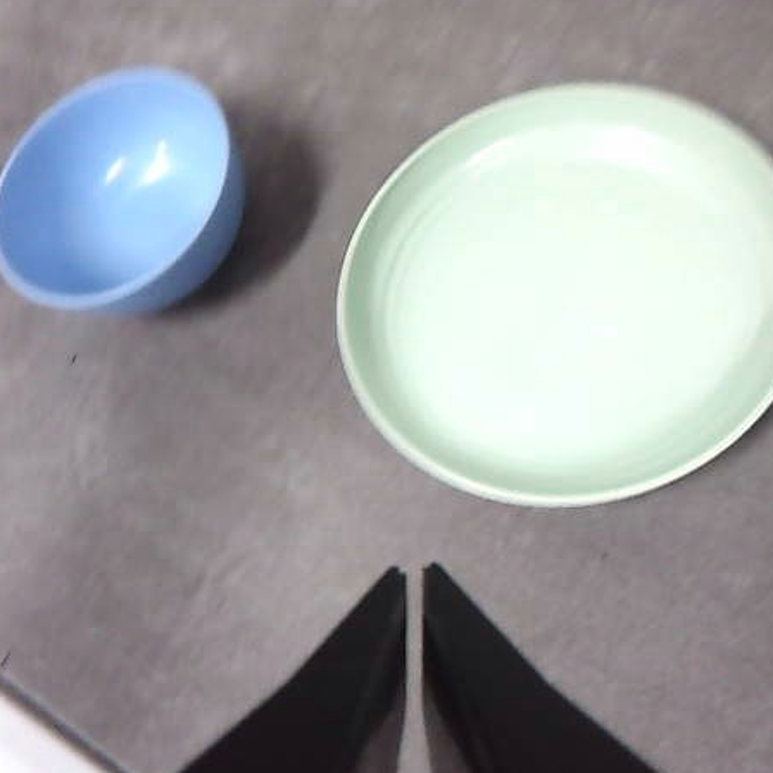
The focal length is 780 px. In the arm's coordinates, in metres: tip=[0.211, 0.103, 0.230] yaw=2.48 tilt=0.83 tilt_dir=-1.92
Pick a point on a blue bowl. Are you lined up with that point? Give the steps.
Blue bowl: pixel (116, 190)
Where the gripper would land if lowered straight down: (577, 685)
Gap right in the image ≈ -0.228 m
Gap up in the image ≈ 0.259 m
Image right, in the arm's axes = (cos(yaw), sin(yaw)) = (cos(2.48), sin(2.48)) = (-0.789, 0.614)
Image up, in the arm's axes = (-sin(yaw), cos(yaw)) = (-0.614, -0.789)
Move = gap right × image right + gap up × image up = -0.228 × (-0.789, 0.614) + 0.259 × (-0.614, -0.789) = (0.021, -0.344) m
Target = tip + move = (0.211, 0.103) + (0.021, -0.344) = (0.232, -0.241) m
Length of the move = √(0.021² + (-0.344)²) = 0.345 m
Lined up (within 0.02 m)? 0.345 ≥ 0.02, so no
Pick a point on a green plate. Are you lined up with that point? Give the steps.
Green plate: pixel (577, 292)
Where the gripper would land if lowered straight down: (577, 685)
Gap right in the image ≈ 0.014 m
Gap up in the image ≈ 0.168 m
Image right, in the arm's axes = (cos(yaw), sin(yaw)) = (cos(2.48), sin(2.48)) = (-0.789, 0.614)
Image up, in the arm's axes = (-sin(yaw), cos(yaw)) = (-0.614, -0.789)
Move = gap right × image right + gap up × image up = 0.014 × (-0.789, 0.614) + 0.168 × (-0.614, -0.789) = (-0.114, -0.124) m
Target = tip + move = (0.211, 0.103) + (-0.114, -0.124) = (0.097, -0.021) m
Length of the move = √((-0.114)² + (-0.124)²) = 0.168 m
Lined up (within 0.02 m)? 0.168 ≥ 0.02, so no
